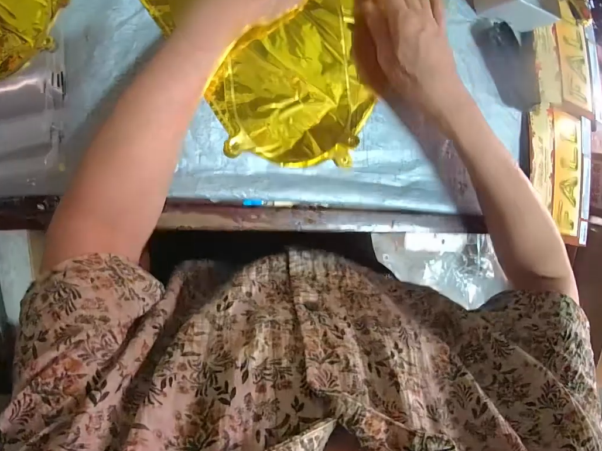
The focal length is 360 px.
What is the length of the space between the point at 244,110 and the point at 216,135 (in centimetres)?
3.6

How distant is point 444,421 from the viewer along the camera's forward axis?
8.15 inches

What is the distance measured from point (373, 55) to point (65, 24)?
0.313 metres

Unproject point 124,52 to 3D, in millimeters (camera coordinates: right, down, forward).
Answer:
(-162, -171, 289)

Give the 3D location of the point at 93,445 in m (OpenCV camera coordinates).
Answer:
(-0.103, 0.114, 0.137)

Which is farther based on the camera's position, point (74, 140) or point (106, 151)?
point (74, 140)

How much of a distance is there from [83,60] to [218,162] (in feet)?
0.571

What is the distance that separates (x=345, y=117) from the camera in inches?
13.69

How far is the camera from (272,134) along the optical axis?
0.335m

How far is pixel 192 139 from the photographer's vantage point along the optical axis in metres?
0.320

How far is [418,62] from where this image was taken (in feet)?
0.940

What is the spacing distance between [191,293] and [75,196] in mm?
162

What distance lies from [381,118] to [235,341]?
262mm

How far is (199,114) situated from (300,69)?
0.107 meters

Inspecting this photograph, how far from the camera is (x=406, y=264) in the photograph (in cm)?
110.8

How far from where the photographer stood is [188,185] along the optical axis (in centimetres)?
32.4

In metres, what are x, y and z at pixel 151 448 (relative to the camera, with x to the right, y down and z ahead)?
(-0.075, 0.118, 0.152)

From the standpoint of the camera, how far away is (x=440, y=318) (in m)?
0.336

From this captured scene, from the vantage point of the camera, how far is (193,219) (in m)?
0.322
